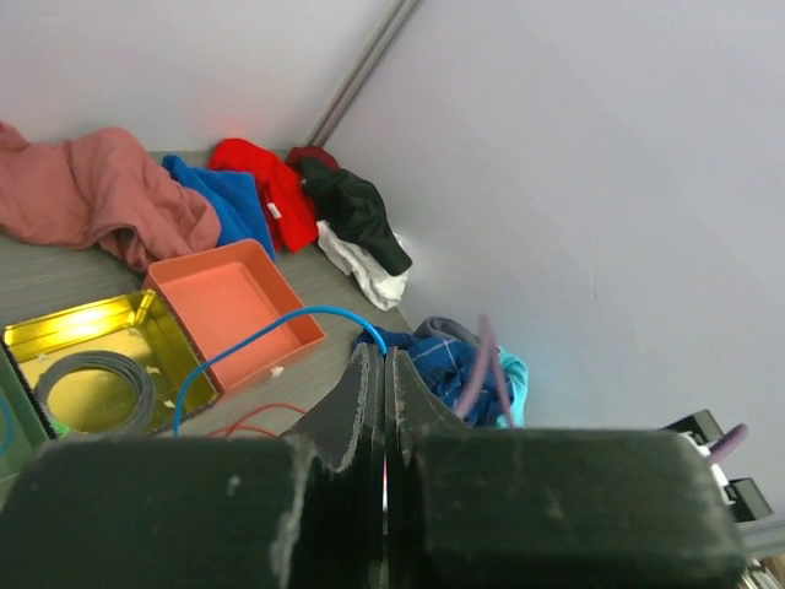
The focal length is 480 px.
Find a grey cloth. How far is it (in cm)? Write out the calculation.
Position in the image: (434, 325)
Edges: (419, 326), (474, 334)
Size in the image = sqrt((474 - 419)^2 + (334 - 326)^2) = 56 px
True size ≈ 9.5 cm
Distance from the camera = focal length * true size / size in the image = 480 * 9.5 / 56 = 81.4 cm
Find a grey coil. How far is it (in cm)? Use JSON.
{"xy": [115, 362], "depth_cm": 57.0}
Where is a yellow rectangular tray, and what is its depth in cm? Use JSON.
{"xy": [135, 324], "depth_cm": 62.8}
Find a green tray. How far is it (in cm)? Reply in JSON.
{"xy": [31, 436], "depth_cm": 48.7}
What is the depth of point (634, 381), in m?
0.773
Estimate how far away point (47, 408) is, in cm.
50.6
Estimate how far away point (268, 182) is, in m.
0.818
